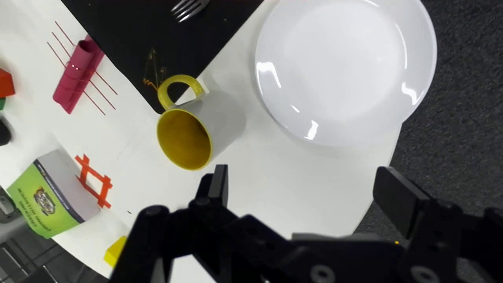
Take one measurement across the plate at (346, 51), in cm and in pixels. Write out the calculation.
Real span ≈ 18.9 cm
Edges: (256, 72), (434, 72)
Span in the image = 434 − 256 = 178 px
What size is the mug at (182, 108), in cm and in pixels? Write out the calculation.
Real span ≈ 11.2 cm
Edges: (161, 85), (221, 151)
Span in the image = √((221 − 161)² + (151 − 85)²) = 89 px
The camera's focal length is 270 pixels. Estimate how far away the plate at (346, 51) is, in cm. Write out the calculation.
Distance = focal length × real span ÷ span in the image = 270 × 18.9 ÷ 178 = 28.7 cm
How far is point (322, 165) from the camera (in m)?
0.377
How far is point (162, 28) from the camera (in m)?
0.387
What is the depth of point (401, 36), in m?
0.280
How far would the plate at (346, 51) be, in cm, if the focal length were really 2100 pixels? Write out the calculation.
Distance = focal length × real span ÷ span in the image = 2100 × 18.9 ÷ 178 = 223.0 cm
